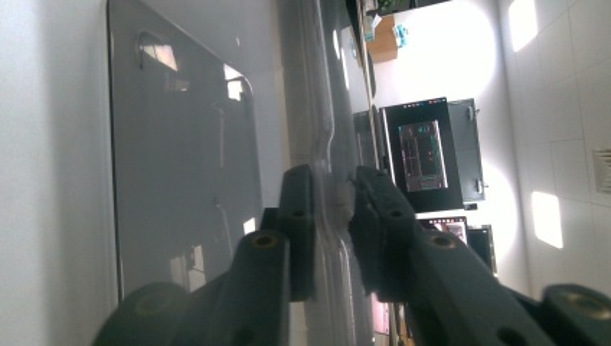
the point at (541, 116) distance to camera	10.4 ft.
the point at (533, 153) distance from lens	11.0 ft.
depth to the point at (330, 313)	0.3 ft.
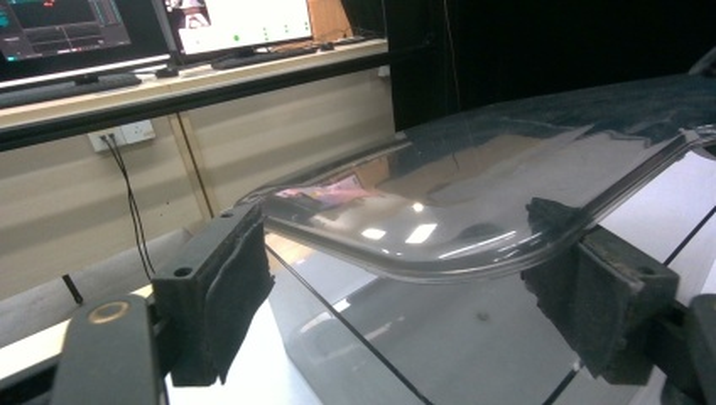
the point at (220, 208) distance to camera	4.7 ft.
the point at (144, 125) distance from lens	3.8 ft.
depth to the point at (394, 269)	0.3 ft.
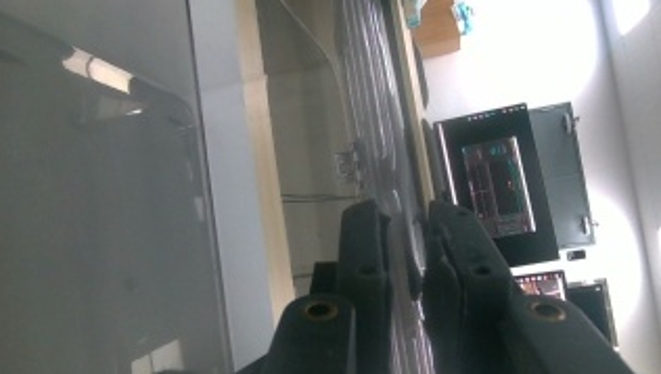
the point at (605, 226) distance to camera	12.0 ft.
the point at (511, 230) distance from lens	5.4 ft.
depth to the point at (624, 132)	12.0 ft.
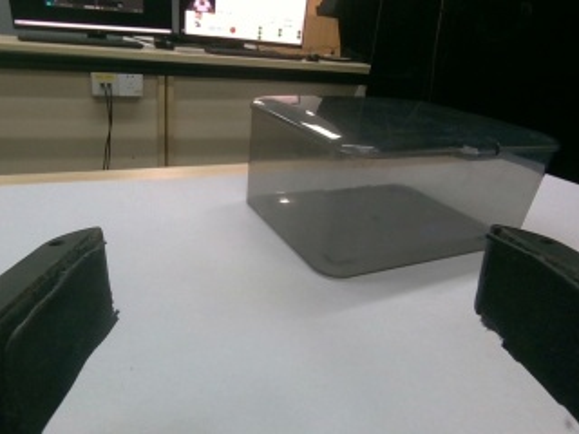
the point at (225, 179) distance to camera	1.5 ft.
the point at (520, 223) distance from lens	1.2 ft.
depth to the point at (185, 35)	5.5 ft.
